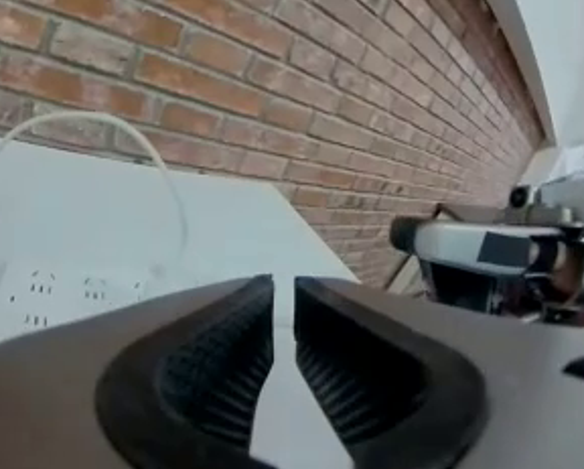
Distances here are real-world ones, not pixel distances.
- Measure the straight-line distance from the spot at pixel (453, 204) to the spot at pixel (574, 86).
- approx. 133.7 centimetres
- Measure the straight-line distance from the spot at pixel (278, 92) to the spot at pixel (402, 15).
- approx. 36.0 centimetres
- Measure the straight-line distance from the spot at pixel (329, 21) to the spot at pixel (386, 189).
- approx. 60.3 centimetres
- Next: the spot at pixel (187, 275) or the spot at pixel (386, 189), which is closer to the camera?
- the spot at pixel (187, 275)
